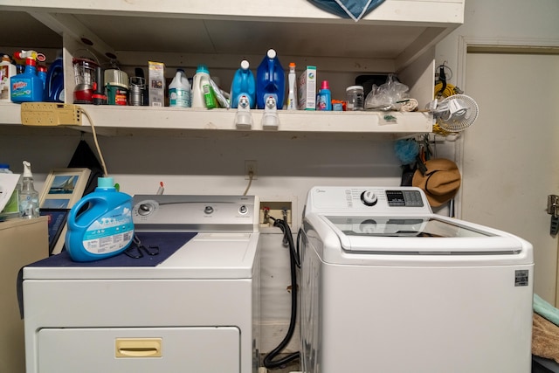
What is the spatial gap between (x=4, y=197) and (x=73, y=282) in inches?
23.1

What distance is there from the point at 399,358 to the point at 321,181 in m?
1.00

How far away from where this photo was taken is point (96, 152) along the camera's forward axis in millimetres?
1572

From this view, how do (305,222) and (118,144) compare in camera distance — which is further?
(118,144)

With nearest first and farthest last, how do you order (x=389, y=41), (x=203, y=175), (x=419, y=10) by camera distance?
(x=419, y=10), (x=389, y=41), (x=203, y=175)

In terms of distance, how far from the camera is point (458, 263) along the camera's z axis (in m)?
0.80

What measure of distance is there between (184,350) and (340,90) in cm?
150

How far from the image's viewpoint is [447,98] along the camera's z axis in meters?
1.24

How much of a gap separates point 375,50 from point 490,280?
1250 millimetres

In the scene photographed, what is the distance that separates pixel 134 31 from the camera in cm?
130

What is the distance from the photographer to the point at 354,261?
0.80 meters

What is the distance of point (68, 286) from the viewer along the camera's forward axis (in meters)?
0.78

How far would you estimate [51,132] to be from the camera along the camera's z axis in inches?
60.6

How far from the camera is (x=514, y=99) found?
174 cm

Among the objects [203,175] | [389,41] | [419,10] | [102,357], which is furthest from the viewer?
[203,175]

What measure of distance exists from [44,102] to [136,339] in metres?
1.08

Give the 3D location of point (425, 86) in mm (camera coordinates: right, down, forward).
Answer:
(721, -495, 1296)

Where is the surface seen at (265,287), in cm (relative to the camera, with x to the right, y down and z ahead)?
(-8, 62, 160)

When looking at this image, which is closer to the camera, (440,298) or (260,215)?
(440,298)

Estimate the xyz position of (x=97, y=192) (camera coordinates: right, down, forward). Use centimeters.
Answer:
(-62, 2, 89)

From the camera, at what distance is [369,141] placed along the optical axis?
1.63m

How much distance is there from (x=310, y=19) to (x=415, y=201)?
1022mm

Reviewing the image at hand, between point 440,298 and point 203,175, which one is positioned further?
point 203,175
